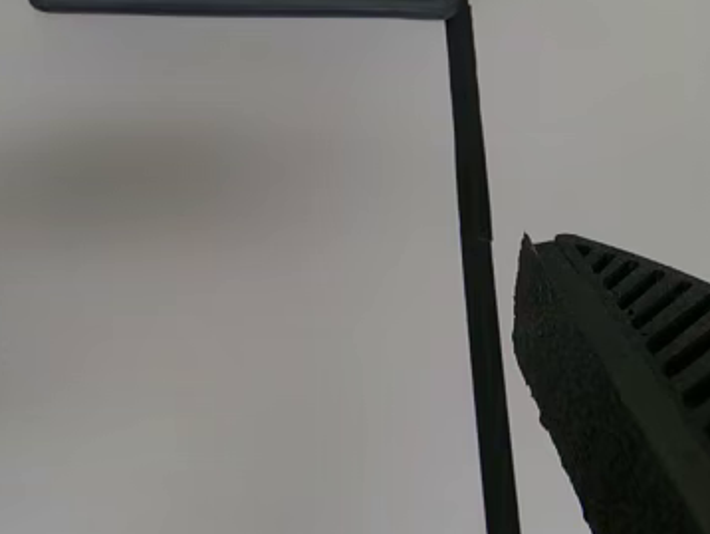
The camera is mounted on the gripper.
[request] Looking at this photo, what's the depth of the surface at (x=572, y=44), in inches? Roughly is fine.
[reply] 21 inches
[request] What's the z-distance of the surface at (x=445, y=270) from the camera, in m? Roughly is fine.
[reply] 0.46 metres
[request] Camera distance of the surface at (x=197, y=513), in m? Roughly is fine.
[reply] 0.41 metres
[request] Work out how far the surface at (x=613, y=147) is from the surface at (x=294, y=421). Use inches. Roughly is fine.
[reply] 10 inches
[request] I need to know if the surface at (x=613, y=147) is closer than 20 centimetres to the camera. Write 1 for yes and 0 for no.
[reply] 0
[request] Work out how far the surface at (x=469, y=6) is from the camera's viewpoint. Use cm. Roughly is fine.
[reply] 54 centimetres
